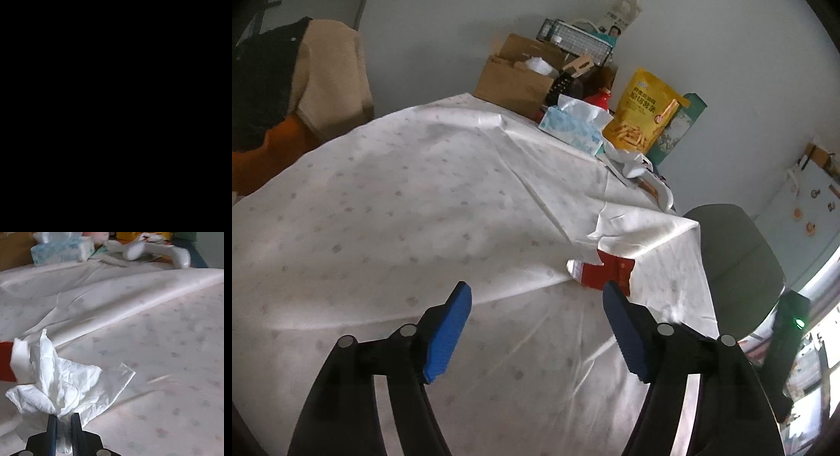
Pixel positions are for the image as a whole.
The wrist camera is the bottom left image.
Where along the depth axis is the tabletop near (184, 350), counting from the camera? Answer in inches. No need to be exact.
8 inches.
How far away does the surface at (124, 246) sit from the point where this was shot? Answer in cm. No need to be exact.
41 centimetres.
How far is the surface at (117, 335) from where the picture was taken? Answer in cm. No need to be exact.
22 centimetres.
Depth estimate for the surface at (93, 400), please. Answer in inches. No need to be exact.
5 inches.
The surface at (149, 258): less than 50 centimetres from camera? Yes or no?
Yes.
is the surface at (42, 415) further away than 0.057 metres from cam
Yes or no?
Yes.
